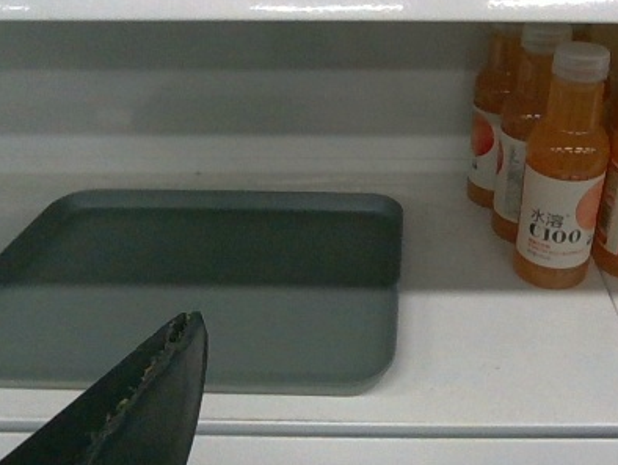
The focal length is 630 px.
Horizontally, the tray is offset from the gripper to the left.
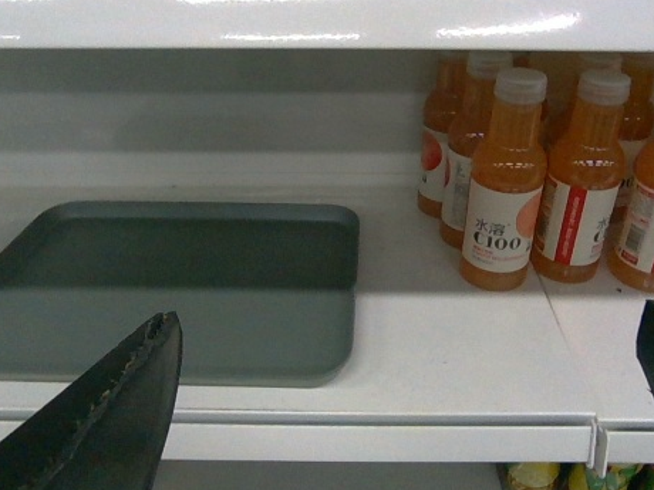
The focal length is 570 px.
Horizontally, the tray is offset from the gripper to the left.
